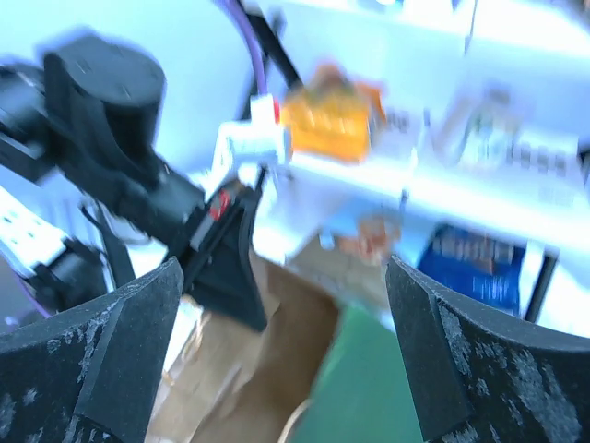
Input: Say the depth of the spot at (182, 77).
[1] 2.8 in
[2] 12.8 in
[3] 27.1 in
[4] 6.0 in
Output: 3
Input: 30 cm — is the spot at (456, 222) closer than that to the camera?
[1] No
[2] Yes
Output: 1
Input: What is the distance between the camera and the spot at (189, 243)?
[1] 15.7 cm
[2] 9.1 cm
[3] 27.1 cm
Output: 3
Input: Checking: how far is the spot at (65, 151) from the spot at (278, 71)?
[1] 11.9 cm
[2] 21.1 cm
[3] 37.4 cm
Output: 3
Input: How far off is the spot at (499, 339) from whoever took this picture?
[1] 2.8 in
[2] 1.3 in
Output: 1
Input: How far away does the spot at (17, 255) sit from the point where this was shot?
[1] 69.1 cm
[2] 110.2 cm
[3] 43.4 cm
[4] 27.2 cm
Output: 3
